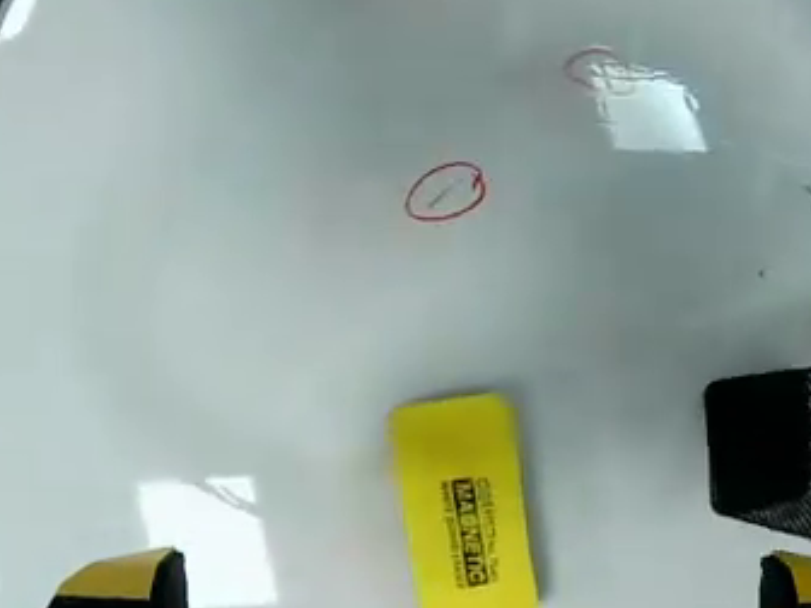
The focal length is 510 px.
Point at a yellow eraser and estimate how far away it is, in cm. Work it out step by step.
Position in the image: (457, 445)
Opposite edges: (408, 534), (525, 515)
Size in the image = sqrt((525 - 408)^2 + (534 - 515)^2) = 119 px
Actual size ≈ 4.7 cm
Distance from the camera = focal length * actual size / size in the image = 510 * 4.7 / 119 = 20.1 cm
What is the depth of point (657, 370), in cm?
24.0
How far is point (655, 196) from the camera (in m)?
0.253
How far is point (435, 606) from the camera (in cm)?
18.5
